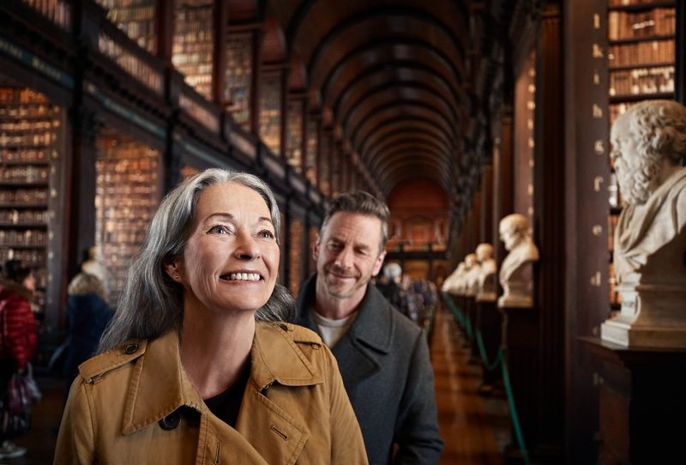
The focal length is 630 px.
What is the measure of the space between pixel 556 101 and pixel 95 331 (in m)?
3.86

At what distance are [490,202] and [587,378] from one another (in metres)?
6.48

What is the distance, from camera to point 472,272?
9352mm

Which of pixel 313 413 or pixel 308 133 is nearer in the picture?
pixel 313 413

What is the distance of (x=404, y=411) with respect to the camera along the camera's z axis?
173 cm

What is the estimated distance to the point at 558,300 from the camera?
14.0ft

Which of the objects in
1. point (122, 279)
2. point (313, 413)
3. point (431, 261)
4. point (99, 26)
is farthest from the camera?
point (431, 261)

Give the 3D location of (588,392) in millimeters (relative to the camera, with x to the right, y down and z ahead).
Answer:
(1398, 910, 3582)

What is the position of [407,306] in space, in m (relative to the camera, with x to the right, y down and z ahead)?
(0.65, 0.74, 6.30)

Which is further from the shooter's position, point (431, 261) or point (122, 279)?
point (431, 261)

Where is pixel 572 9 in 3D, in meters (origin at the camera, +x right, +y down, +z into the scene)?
(1.38, -1.34, 3.80)

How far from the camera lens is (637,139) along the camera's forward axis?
7.22ft

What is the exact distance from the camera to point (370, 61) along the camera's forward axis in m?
23.1

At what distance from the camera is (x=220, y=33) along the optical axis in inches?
465

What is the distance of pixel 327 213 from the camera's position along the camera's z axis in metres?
1.92

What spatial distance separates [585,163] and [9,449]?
419cm

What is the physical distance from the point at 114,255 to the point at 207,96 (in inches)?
153

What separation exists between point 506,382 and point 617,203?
149cm

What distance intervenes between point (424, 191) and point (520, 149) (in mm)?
39168

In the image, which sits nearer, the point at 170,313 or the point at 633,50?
the point at 170,313

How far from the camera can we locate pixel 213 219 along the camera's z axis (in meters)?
1.17

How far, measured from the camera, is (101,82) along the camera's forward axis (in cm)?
782

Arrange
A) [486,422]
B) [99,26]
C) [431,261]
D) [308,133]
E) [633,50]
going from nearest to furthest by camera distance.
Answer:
1. [633,50]
2. [486,422]
3. [99,26]
4. [308,133]
5. [431,261]
